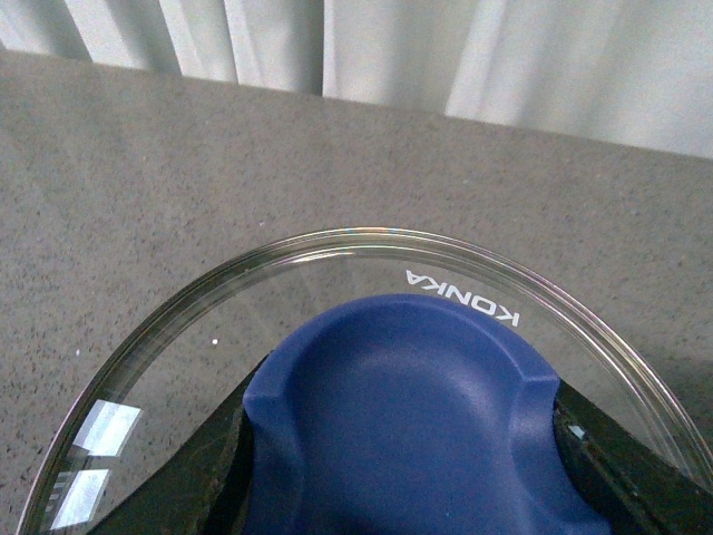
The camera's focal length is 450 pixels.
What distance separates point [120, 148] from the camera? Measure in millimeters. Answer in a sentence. Point [120, 148] appears at a camera distance of 409 mm.
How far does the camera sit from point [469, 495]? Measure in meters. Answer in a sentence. The camera is separated from point [469, 495] by 0.075 m.
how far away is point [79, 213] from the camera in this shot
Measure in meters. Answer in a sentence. Point [79, 213] appears at a camera distance of 0.346 m.
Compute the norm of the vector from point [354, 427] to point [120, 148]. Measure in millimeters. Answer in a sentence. The vector from point [354, 427] to point [120, 148] has a length of 419 mm.
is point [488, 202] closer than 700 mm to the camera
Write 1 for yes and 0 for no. 1
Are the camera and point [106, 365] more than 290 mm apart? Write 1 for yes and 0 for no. 0
